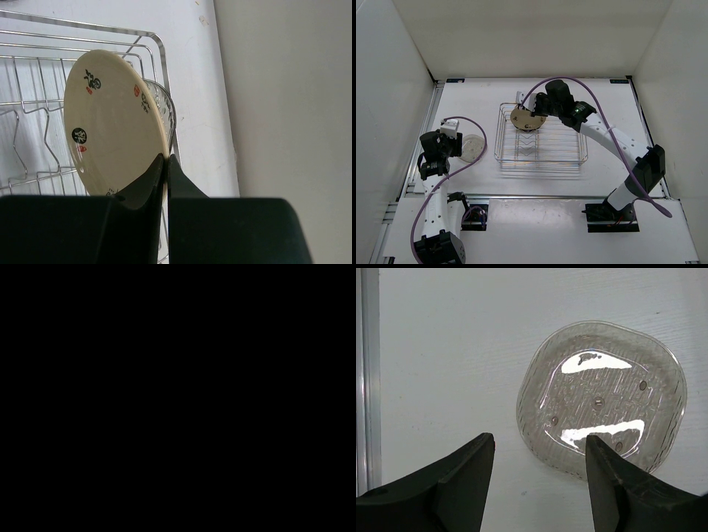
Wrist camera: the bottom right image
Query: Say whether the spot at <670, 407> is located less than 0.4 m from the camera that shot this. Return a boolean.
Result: True
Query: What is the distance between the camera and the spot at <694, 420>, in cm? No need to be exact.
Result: About 26 cm.
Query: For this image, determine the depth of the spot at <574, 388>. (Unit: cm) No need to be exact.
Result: About 28 cm.
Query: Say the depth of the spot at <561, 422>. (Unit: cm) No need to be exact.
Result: About 28 cm.
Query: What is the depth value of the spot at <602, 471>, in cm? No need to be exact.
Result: About 9 cm.
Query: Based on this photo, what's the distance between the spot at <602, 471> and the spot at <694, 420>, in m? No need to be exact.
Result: About 0.20 m.
